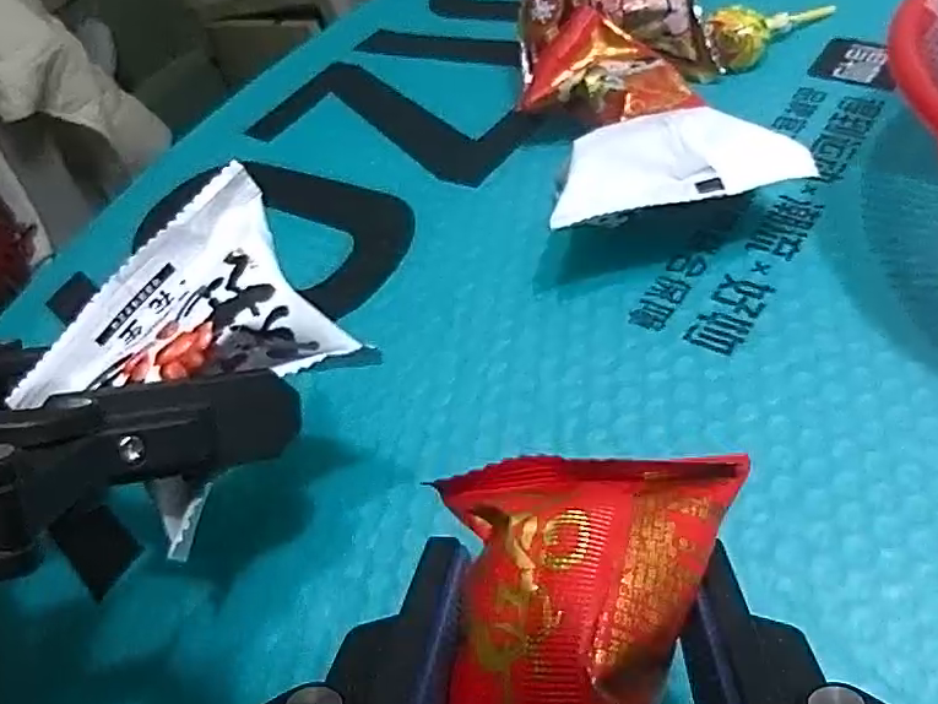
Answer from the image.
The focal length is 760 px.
<question>which way does the white packet located at (689,153) move in the image to get to the red packet located at (580,585), up or down?
[1] down
[2] up</question>
<answer>1</answer>
<question>Picture the camera frozen in place: which way must the white packet located at (689,153) move to reach the horizontal centre of the image?
[1] left
[2] right</question>
<answer>1</answer>
<question>In camera depth, does carrying the white packet located at (689,153) to the red packet located at (580,585) take it farther from the lens or closer to the lens?
[1] farther
[2] closer</question>
<answer>2</answer>
